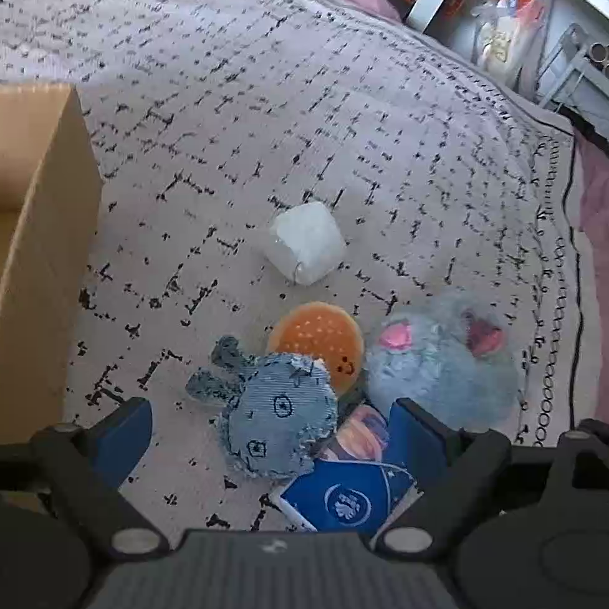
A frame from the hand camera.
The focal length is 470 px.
Q: The arm must reach the grey fluffy mouse plush near (x=440, y=371), starting from the orange burger plush near (x=314, y=336); which direction across the image is that, left or right?
A: right
Q: Someone named the side of the orange burger plush near (x=314, y=336) that the grey fluffy mouse plush near (x=440, y=371) is on and got it wrong. Which side did they name, right or left?
A: left
Q: In top-left-origin pixel coordinates, would checking whether the y of the grey fluffy mouse plush near (x=440, y=371) is below the y of the white soft cube near (x=306, y=242) numerically return true?
A: no
